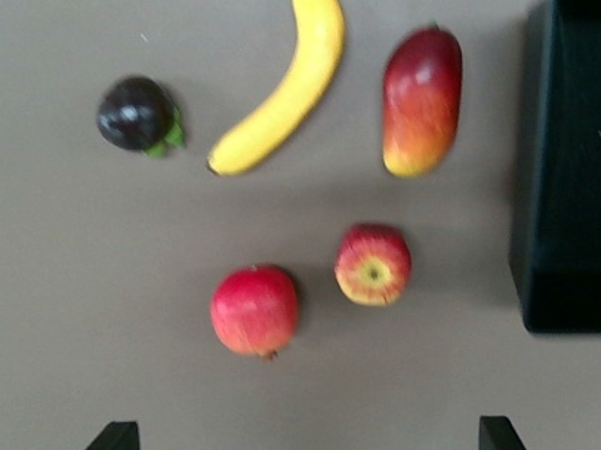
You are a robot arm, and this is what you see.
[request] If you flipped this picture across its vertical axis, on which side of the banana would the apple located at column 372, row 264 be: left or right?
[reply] Left
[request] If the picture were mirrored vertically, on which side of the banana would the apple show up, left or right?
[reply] Right
